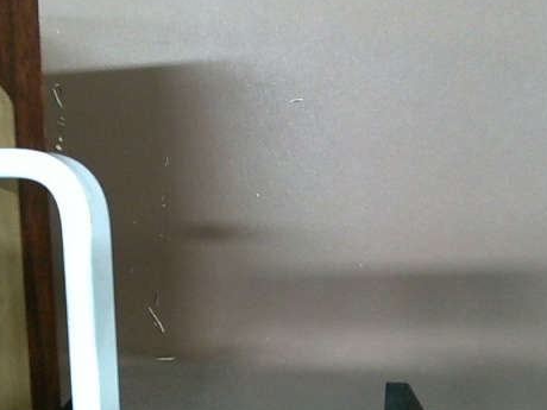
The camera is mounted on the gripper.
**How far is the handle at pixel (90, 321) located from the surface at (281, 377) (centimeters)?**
17.5 cm

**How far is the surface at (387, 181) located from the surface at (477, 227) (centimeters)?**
5.4 cm

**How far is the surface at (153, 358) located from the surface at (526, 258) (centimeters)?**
21.7 cm

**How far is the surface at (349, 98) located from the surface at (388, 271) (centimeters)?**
9.6 cm

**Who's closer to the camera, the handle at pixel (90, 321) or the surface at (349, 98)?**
the handle at pixel (90, 321)

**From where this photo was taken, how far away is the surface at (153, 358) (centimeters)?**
27.3 cm

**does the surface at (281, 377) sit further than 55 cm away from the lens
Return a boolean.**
false

